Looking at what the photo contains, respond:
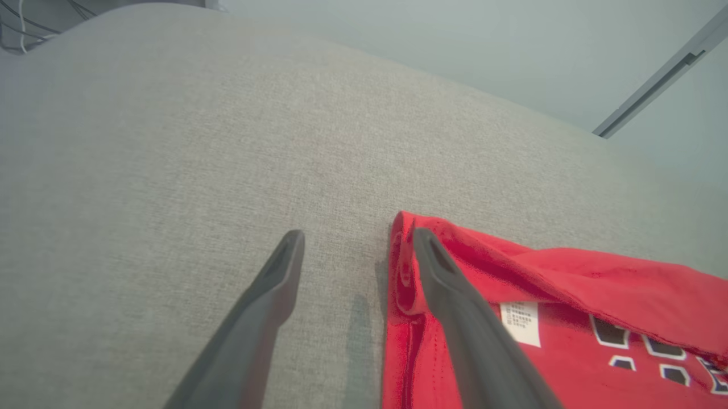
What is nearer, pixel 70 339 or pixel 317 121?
pixel 70 339

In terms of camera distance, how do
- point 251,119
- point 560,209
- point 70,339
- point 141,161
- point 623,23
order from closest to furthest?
point 70,339 → point 141,161 → point 251,119 → point 560,209 → point 623,23

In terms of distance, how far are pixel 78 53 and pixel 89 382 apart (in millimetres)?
252

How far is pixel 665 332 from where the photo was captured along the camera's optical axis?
169 mm

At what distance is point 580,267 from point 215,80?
11.68 inches

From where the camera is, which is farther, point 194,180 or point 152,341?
point 194,180

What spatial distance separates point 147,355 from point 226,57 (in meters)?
0.24

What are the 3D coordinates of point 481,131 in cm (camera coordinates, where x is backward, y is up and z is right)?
(-28.0, 8.8, 11.8)

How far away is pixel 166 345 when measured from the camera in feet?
0.38

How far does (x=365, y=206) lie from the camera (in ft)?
0.59

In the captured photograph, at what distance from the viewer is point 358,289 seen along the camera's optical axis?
14.9 centimetres

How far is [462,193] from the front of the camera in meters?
0.21

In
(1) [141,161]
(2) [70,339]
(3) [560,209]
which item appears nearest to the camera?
(2) [70,339]

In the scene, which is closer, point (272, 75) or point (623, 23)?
point (272, 75)

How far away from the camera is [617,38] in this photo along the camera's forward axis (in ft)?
1.81

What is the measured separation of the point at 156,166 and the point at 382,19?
0.58m

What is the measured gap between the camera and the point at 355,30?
23.09 inches

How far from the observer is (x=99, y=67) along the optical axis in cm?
19.9

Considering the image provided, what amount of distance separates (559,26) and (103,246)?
2.577ft

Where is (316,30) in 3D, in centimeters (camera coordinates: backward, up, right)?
(-59.1, 40.4, -10.2)

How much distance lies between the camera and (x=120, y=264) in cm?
12.6

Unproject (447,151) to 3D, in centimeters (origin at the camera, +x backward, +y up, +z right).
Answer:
(-24.0, 5.8, 7.2)

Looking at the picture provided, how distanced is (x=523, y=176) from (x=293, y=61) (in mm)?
241
